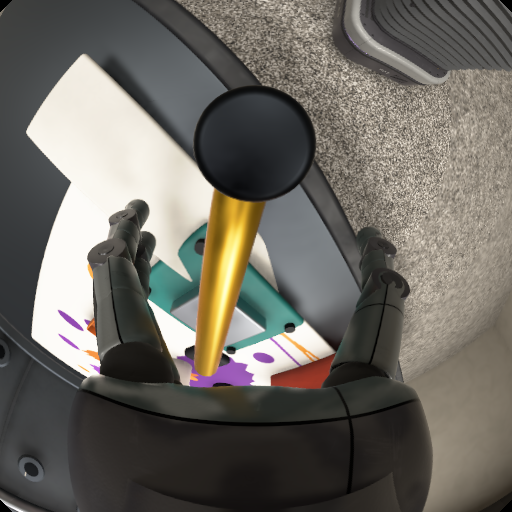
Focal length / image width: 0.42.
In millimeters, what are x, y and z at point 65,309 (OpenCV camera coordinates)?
(-404, 114, 314)

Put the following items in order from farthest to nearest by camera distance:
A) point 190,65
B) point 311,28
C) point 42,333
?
point 311,28
point 42,333
point 190,65

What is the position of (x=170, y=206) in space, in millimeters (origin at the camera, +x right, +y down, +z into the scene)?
(-82, -47, 189)

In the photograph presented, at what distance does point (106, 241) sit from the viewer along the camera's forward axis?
0.238ft

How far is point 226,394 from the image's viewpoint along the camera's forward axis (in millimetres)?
34

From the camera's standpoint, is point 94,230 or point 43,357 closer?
point 94,230

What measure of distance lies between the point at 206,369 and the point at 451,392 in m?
5.00

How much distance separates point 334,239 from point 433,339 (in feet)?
10.17

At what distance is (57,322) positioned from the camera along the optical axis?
1.153 ft

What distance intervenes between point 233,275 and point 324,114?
933 millimetres

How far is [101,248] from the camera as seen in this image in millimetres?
68

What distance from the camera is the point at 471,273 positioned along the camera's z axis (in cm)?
131.4

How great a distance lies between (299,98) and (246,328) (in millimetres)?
892

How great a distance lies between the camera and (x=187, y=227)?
205mm

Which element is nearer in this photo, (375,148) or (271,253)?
(271,253)

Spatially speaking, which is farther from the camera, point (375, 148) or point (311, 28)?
point (375, 148)

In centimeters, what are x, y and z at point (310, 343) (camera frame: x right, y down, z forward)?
(9.7, 15.5, 34.8)

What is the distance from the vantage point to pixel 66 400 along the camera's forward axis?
2.876ft

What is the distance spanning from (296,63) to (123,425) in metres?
1.02

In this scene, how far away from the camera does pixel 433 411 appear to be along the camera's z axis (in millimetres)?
2240

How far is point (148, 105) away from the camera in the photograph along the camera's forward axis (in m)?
0.15

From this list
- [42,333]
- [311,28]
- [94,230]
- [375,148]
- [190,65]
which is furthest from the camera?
[375,148]

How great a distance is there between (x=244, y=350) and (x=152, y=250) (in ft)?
0.97
